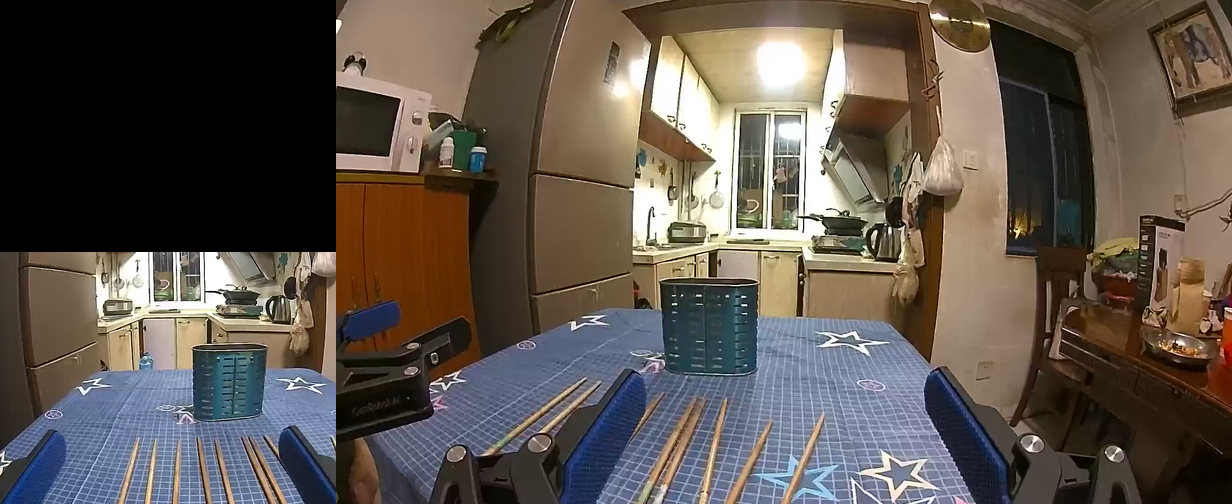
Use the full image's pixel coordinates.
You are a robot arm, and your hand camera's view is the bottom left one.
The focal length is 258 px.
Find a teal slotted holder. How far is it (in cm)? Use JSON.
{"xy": [229, 382], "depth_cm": 47.4}
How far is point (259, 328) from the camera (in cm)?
164.2
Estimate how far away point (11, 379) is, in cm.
81.0
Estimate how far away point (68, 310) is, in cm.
99.5
